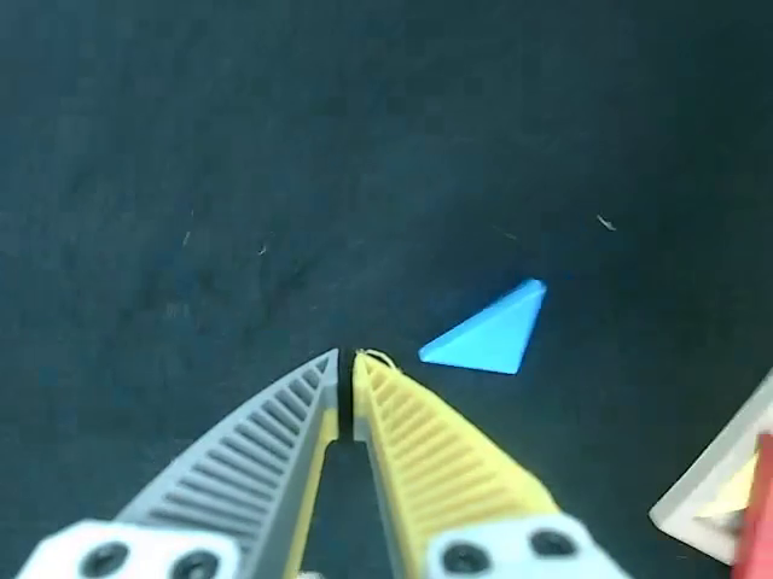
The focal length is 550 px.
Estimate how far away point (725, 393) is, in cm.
20.1
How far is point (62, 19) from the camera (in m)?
0.156
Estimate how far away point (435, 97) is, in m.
0.164
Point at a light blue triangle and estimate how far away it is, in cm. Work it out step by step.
Location: (489, 343)
Opposite edges: (477, 313), (515, 372)
Apparent span = sqrt((515 - 477)^2 + (372 - 313)^2) = 70 px
True span: about 2.5 cm
Distance = focal length * true span / apparent span = 550 * 2.5 / 70 = 19.6 cm
